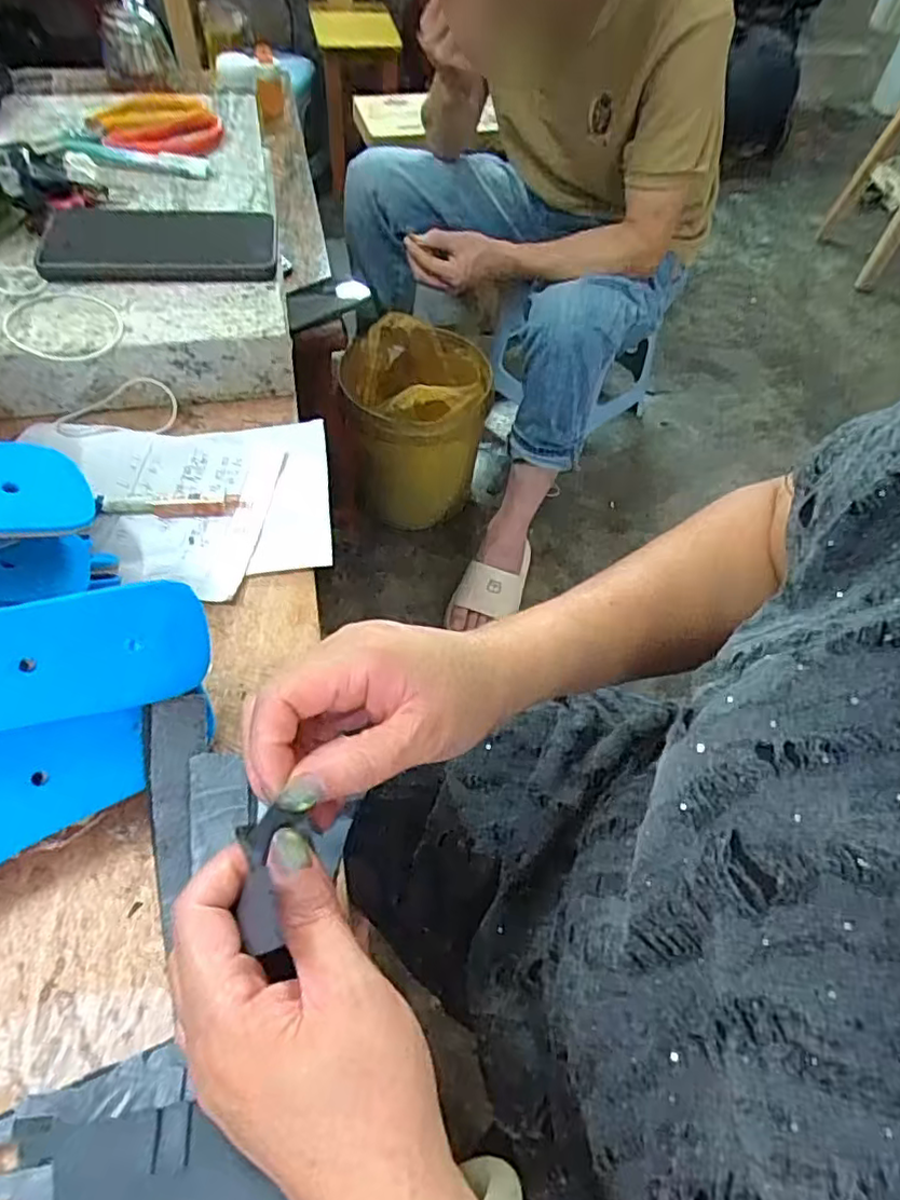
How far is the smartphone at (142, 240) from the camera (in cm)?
50.6
